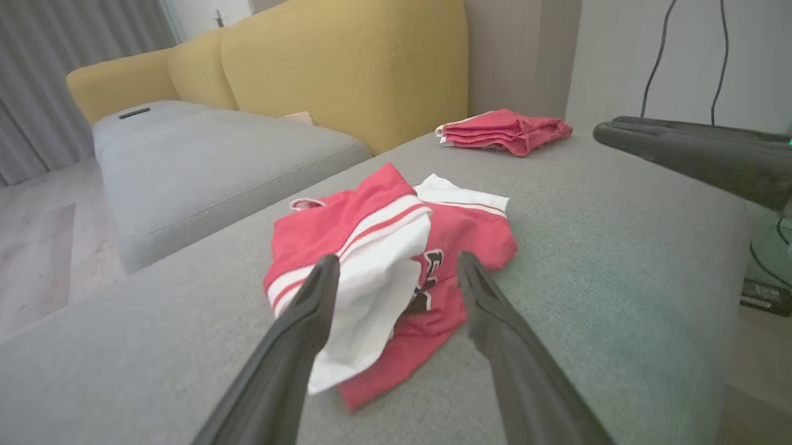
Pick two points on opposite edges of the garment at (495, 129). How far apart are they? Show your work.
Physical span: about 17.1 cm
Opposite edges: (448, 123), (559, 139)
Span in pixels = sqrt((559 - 448)^2 + (139 - 123)^2) = 112 px
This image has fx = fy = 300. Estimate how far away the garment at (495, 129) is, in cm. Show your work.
Depth = focal length * physical span / span in pixels = 300 * 17.1 / 112 = 45.8 cm
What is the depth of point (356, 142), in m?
0.76
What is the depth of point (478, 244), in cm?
24.4
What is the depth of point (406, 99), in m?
0.71
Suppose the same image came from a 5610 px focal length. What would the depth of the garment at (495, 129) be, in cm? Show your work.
Depth = focal length * physical span / span in pixels = 5610 * 17.1 / 112 = 856.5 cm
